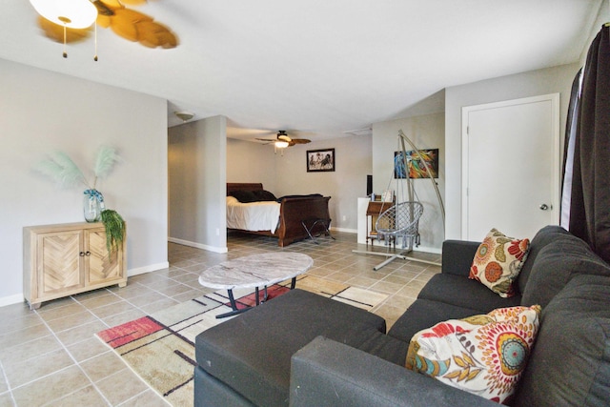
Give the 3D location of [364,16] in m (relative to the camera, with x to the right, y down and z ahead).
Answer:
(0.42, -1.33, 2.02)

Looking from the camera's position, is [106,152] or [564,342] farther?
[106,152]

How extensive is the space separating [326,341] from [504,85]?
3.60m

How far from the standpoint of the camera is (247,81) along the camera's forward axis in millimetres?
3227

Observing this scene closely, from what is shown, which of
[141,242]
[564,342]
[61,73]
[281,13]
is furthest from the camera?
[141,242]

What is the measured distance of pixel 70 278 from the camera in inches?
110

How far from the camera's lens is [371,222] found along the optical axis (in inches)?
221

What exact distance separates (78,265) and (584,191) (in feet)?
13.7

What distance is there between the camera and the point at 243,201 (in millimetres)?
6516

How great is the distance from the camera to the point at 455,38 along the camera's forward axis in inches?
91.8

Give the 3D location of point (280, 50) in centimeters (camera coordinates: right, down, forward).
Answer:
(-22, -135, 250)

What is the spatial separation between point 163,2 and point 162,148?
2348 mm

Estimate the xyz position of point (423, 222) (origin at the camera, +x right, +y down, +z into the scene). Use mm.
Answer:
(2085, 335, 4969)

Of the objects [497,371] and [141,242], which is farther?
[141,242]

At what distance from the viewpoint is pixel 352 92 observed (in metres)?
3.66

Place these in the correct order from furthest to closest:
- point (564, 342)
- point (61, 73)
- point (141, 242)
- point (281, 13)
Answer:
point (141, 242) > point (61, 73) > point (281, 13) > point (564, 342)

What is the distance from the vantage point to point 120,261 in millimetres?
3145

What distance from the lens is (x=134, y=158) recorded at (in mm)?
3598

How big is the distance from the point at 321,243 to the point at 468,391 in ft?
16.4

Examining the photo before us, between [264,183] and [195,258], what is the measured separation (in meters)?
4.00

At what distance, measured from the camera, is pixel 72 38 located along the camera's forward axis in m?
2.26

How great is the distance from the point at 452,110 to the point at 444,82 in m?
0.35

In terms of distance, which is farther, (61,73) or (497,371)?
(61,73)
